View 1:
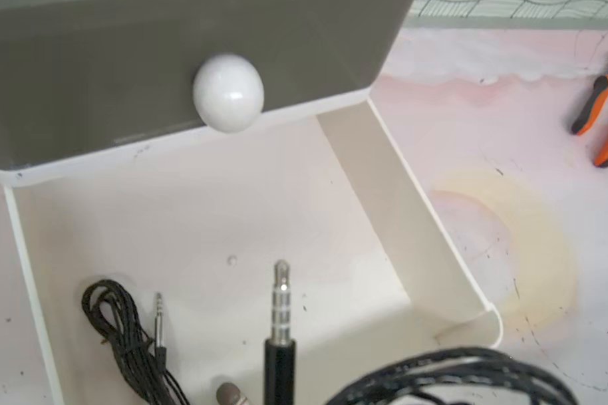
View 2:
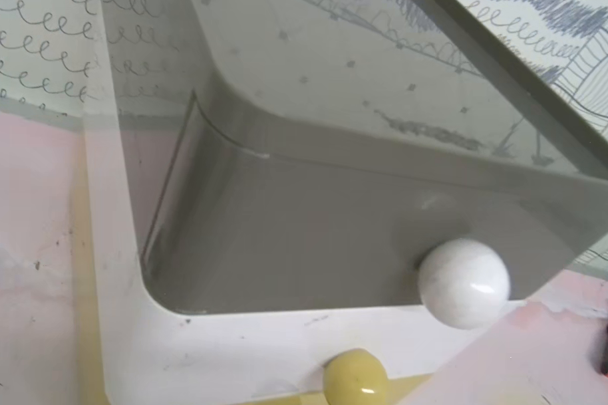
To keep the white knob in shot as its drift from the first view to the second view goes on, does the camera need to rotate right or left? right
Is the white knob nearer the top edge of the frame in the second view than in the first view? no
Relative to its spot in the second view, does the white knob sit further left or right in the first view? left
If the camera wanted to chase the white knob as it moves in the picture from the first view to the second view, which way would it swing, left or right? right
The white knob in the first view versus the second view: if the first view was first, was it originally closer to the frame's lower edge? no
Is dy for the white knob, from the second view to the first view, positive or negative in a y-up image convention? positive
